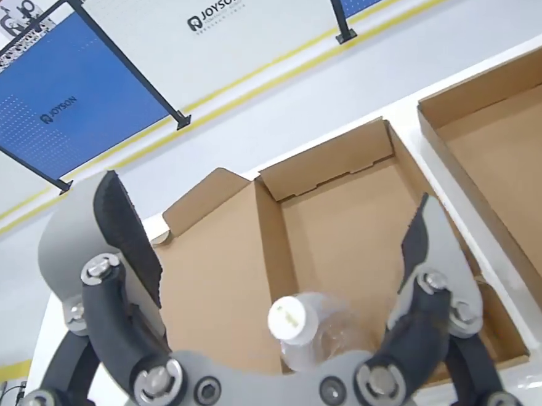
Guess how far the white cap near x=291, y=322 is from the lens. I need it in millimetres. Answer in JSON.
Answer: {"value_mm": 201}
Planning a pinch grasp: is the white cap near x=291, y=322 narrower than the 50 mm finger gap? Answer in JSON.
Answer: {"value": true}
